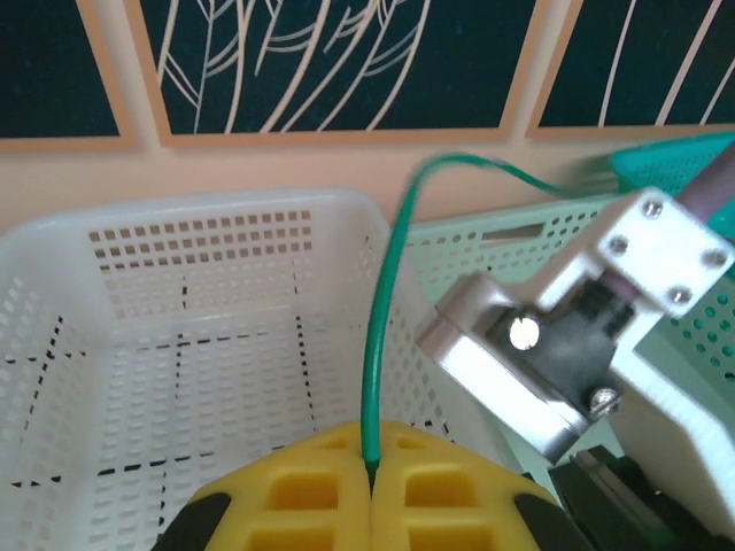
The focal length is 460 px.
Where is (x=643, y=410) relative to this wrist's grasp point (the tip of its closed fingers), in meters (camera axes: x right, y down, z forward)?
(0.060, -0.005, 0.006)

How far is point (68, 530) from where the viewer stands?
0.876 feet

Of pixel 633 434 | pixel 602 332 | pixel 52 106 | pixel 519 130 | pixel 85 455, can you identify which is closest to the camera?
pixel 602 332

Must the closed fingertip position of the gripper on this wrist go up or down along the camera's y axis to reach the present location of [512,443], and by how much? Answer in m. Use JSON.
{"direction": "down", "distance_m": 0.088}

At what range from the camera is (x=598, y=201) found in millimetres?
422

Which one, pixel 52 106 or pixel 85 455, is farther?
pixel 52 106

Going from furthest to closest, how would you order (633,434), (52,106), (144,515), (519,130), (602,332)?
(519,130), (52,106), (144,515), (633,434), (602,332)

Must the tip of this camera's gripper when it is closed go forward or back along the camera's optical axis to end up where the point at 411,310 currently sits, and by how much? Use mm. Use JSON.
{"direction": "forward", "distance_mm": 192}

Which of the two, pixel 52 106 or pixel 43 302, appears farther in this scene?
pixel 52 106

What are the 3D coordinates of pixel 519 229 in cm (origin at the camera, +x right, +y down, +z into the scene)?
(14.2, -4.5, 41.8)

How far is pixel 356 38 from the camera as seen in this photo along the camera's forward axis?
365mm

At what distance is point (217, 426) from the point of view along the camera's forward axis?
324 mm

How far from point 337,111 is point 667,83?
333mm

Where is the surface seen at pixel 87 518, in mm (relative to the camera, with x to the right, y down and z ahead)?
(-169, 146, 274)

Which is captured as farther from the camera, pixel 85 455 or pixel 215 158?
pixel 215 158

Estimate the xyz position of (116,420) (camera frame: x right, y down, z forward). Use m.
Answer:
(-0.176, 0.101, 0.319)

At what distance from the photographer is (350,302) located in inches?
15.59

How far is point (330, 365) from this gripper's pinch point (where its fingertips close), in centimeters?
27.7

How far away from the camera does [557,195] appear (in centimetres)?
51.6

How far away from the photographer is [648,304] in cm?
9.5

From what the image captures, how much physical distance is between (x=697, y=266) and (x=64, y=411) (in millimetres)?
355

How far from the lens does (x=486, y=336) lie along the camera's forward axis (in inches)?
3.71

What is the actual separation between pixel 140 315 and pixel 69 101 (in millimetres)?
179

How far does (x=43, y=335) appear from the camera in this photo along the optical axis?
0.30 meters

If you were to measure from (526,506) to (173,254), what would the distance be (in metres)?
0.35

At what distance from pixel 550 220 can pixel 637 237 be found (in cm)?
34.4

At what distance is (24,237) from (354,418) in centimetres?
25.8
